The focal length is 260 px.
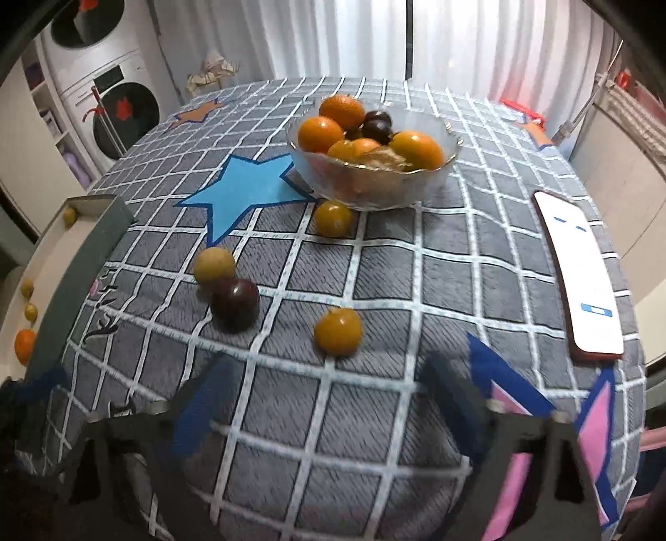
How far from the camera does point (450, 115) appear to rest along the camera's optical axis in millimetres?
271

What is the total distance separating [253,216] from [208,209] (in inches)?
1.85

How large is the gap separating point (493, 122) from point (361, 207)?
1.041 feet

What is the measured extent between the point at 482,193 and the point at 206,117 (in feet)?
1.403

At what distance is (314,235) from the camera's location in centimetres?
16.7

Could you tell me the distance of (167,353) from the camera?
0.131m

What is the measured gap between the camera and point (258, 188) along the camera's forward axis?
7.86 inches

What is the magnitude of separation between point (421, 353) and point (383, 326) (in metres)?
0.024

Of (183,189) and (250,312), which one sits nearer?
(250,312)

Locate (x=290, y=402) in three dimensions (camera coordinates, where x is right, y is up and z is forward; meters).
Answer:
(-0.017, -0.057, 0.114)

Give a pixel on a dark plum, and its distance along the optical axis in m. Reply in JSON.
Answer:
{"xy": [235, 304], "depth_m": 0.126}

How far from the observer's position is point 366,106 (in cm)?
18.6

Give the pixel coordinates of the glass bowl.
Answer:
(443, 171)

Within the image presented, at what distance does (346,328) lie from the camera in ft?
0.371

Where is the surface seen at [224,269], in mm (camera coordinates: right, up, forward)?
(-58, 9, 140)

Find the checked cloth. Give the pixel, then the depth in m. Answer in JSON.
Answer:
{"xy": [374, 266], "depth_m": 0.149}

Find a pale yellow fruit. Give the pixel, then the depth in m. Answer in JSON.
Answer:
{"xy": [214, 264], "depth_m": 0.137}

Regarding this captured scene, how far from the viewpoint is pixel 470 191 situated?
17.4cm

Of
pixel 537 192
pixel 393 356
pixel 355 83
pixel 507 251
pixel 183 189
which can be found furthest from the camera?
pixel 355 83

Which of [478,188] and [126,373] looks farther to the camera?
[478,188]

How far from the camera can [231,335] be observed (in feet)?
0.439
